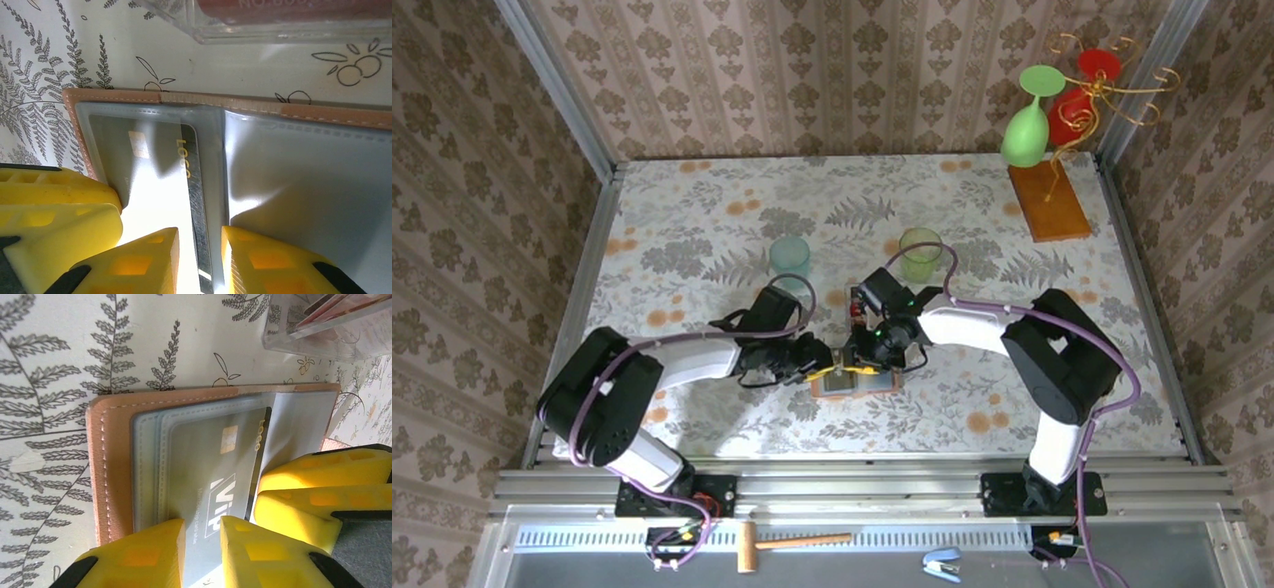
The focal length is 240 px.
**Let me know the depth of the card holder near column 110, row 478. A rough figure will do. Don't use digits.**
Seven centimetres

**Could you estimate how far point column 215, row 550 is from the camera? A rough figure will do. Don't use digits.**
Thirteen centimetres

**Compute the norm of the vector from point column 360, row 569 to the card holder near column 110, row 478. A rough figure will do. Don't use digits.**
Nine centimetres

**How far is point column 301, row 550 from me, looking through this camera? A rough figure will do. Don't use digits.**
Six centimetres

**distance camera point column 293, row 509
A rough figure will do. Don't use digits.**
Nine centimetres

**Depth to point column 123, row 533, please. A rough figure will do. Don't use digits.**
Eight centimetres

